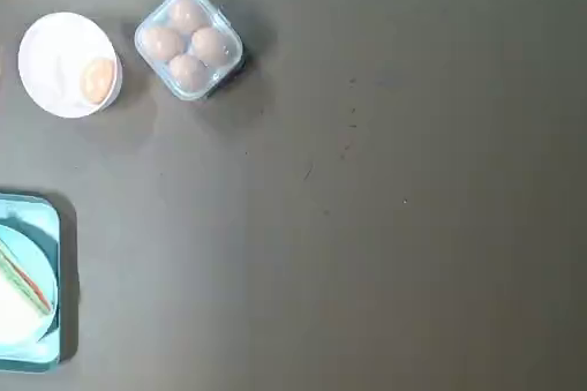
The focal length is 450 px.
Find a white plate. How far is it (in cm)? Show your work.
Location: (61, 42)
Edges: (24, 85), (111, 45)
Size in the image = sqrt((111 - 24)^2 + (85 - 45)^2) = 96 px
Actual size: about 11.8 cm
Distance = focal length * actual size / size in the image = 450 * 11.8 / 96 = 55.3 cm
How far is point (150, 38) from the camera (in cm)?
50.3
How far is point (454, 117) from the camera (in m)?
0.570
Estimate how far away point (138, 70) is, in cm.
56.9
